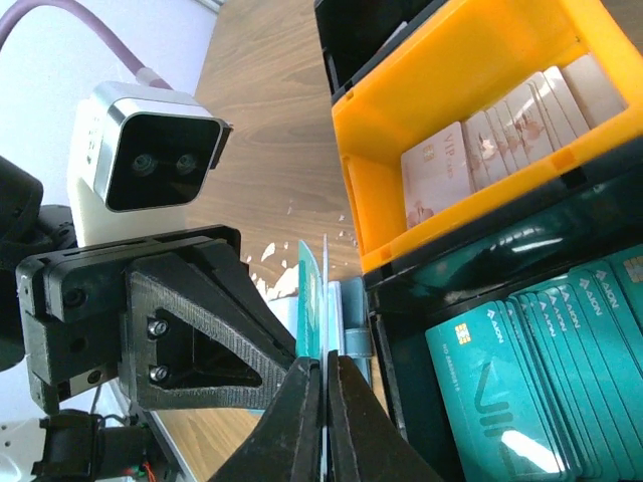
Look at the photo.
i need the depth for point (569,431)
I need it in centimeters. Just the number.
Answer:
17.9
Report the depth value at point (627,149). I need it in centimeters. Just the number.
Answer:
13.1
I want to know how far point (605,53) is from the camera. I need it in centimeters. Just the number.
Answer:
14.5
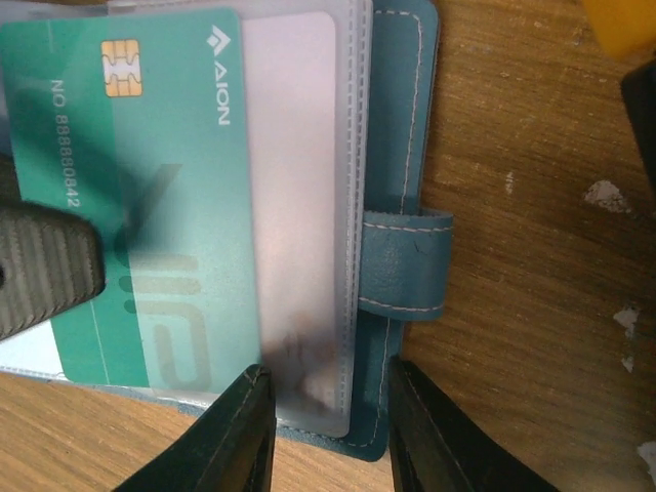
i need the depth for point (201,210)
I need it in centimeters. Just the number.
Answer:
8.5
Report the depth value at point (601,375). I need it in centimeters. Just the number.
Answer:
8.5
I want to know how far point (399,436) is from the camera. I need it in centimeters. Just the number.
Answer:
9.0
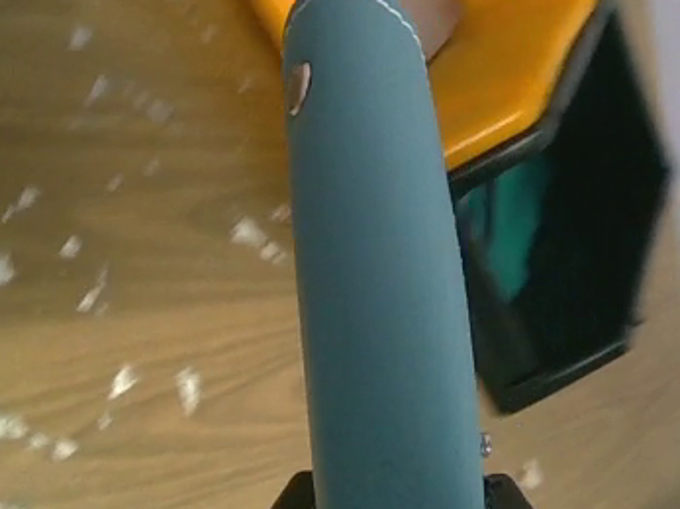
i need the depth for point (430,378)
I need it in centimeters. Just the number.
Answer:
7.8
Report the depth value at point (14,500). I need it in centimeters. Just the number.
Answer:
20.5
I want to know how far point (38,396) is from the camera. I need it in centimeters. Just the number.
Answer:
21.3
